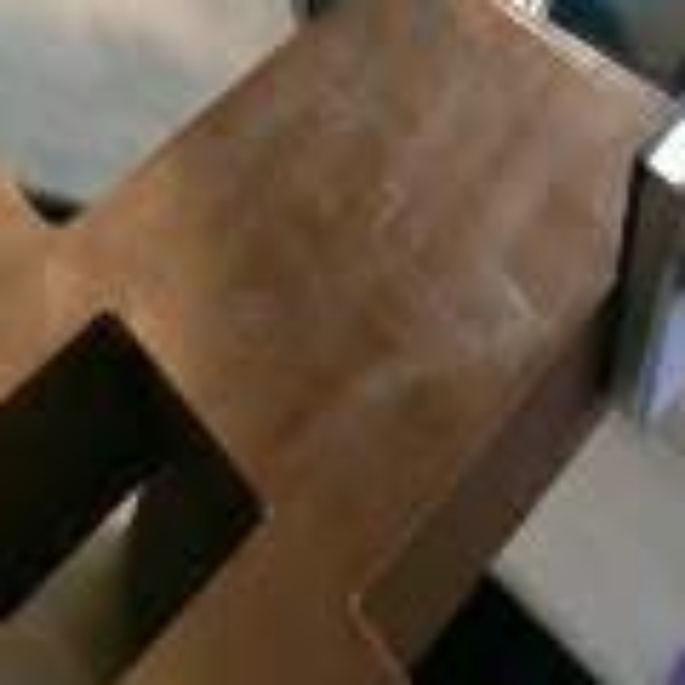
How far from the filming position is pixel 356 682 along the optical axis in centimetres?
8.9

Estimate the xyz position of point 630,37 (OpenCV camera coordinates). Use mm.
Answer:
(836, -664, 2540)

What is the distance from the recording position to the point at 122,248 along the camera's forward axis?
12.0 cm

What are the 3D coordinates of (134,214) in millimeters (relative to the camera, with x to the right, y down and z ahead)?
(-27, -13, 122)

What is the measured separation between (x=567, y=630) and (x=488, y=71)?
6.5cm

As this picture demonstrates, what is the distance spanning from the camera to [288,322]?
112 millimetres

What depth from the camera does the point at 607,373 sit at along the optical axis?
0.122 metres

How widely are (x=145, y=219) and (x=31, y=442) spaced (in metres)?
0.026

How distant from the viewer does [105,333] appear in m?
0.117

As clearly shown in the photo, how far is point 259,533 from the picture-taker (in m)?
0.099

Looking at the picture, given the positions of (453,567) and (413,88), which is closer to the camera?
(453,567)

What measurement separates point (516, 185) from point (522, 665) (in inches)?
2.16

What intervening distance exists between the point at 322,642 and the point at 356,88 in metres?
0.063

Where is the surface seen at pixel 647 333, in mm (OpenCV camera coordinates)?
(40, -1, 113)

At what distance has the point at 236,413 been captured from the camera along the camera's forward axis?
10.6cm

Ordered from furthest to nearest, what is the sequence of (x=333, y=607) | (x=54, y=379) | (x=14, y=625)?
(x=14, y=625) → (x=54, y=379) → (x=333, y=607)

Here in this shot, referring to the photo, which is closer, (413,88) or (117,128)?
(413,88)

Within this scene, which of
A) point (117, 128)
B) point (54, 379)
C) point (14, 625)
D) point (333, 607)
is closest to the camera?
point (333, 607)

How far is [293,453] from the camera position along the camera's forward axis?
103 millimetres

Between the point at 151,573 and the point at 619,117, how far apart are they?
11.2 centimetres

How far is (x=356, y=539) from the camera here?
97mm

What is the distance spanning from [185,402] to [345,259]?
2.4 centimetres

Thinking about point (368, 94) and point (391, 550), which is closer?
point (391, 550)
